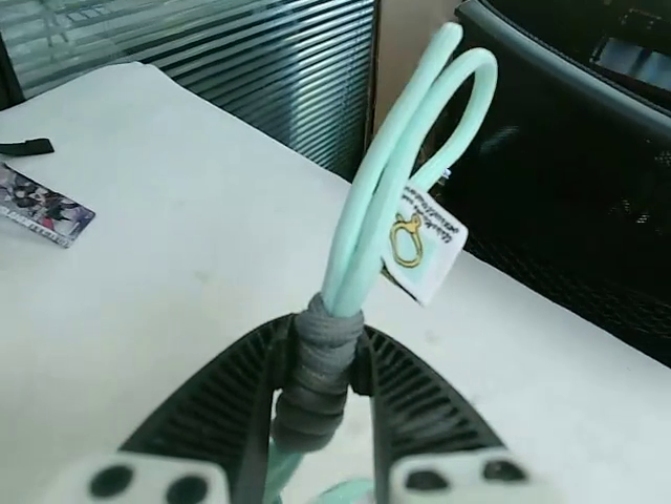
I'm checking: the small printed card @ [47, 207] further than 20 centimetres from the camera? yes
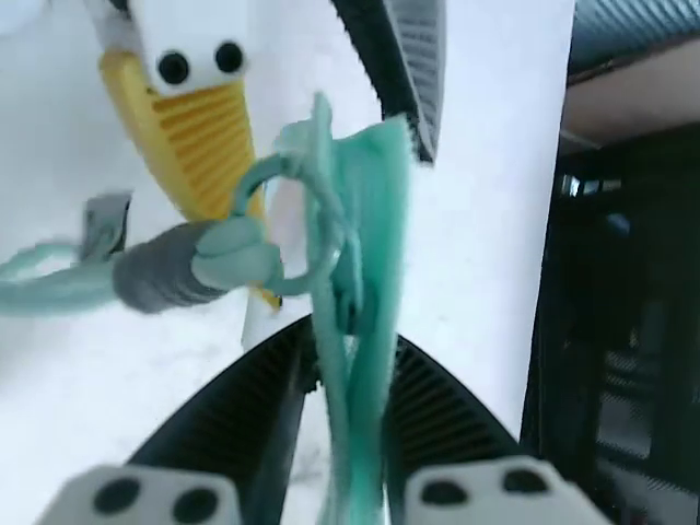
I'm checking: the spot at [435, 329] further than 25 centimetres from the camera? yes
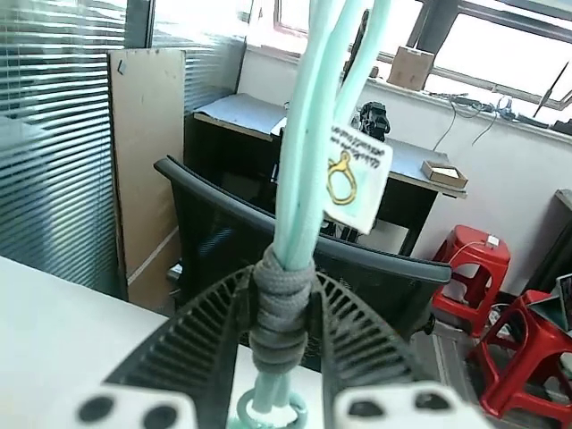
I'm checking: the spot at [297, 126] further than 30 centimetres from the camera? no
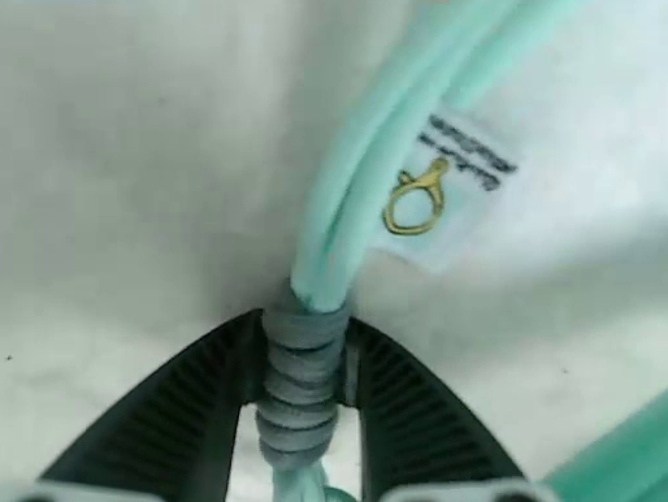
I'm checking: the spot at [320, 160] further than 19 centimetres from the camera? no
